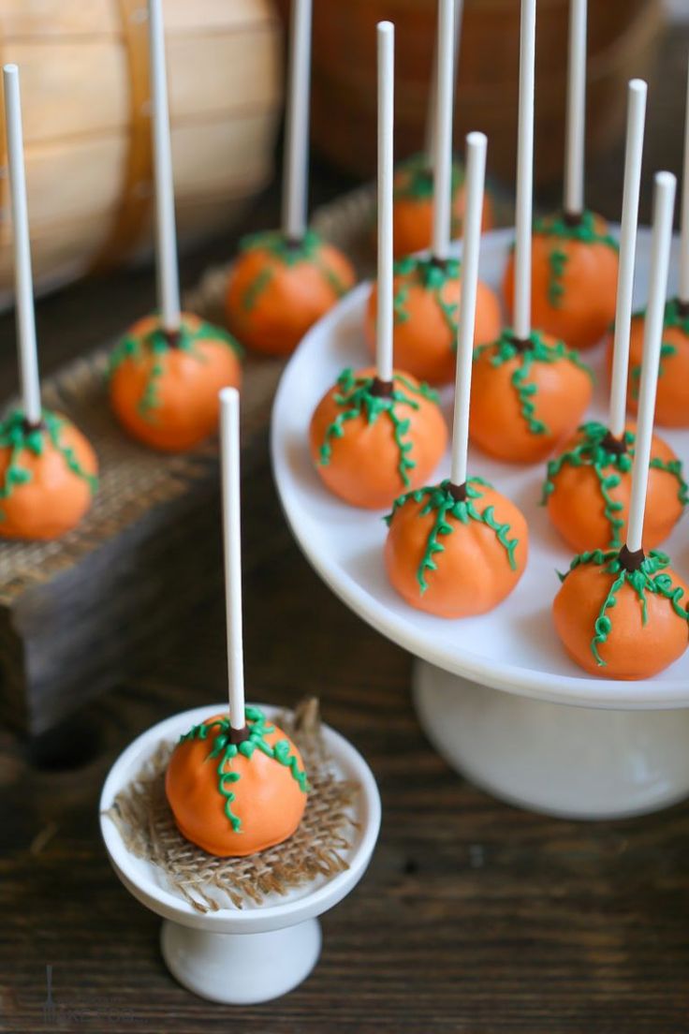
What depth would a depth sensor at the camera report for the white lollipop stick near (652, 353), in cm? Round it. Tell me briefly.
Around 58 cm.
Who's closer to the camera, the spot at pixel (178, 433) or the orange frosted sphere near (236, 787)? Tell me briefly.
That's the orange frosted sphere near (236, 787).
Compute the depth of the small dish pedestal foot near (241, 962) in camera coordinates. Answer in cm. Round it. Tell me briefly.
Around 64 cm.
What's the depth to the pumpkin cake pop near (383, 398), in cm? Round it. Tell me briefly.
Close to 67 cm.
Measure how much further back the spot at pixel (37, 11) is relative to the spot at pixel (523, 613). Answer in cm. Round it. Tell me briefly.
It's 12 cm deeper.
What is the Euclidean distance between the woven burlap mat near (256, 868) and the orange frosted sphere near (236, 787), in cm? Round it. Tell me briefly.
That's roughly 3 cm.
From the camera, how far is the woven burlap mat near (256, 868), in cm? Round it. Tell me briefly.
About 61 cm from the camera.
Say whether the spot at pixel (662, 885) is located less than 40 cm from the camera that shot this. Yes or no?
No.
